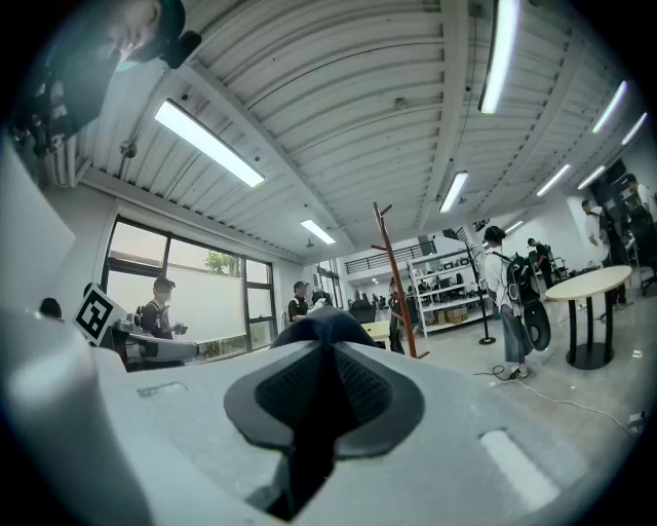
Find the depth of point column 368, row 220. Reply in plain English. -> The range from the camera to point column 368, row 220 is 3.25 metres.
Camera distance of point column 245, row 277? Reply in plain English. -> The depth of point column 245, row 277 is 3.37 metres.
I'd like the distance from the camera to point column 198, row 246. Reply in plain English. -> Point column 198, row 246 is at a depth of 2.47 metres.
